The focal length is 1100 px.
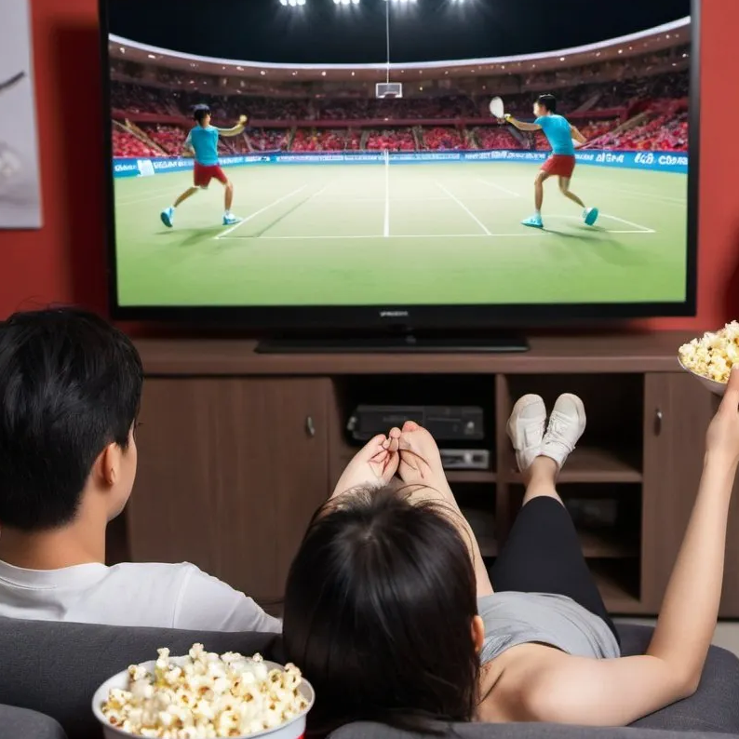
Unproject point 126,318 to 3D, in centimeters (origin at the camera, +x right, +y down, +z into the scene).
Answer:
(-77, -16, 346)

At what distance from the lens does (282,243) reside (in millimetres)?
3405

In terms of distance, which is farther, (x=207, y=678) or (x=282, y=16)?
(x=282, y=16)

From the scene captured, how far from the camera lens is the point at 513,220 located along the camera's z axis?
3.36m

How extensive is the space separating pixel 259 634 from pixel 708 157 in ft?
8.87

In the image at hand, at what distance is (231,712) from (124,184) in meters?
2.71

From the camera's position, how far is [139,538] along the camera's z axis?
331 cm

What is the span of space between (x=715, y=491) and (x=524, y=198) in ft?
5.81

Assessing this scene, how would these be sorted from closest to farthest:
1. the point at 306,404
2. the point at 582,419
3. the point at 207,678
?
the point at 207,678 < the point at 582,419 < the point at 306,404

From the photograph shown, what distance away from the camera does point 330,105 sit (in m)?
3.32

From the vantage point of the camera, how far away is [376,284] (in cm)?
340

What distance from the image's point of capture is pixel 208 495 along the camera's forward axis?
3.28m

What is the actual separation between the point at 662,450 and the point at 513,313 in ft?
2.01

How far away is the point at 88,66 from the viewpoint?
141 inches

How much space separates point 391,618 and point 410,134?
2490 millimetres

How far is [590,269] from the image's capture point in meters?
3.35

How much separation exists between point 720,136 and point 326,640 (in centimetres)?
281

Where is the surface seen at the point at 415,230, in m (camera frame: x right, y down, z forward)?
(0.14, -0.43, 3.37)

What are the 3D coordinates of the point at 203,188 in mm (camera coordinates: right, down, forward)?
(-520, -567, 3421)

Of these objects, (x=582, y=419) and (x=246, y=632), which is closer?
(x=246, y=632)

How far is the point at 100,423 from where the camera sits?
140 centimetres

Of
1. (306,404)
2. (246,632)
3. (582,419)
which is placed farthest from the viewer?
(306,404)
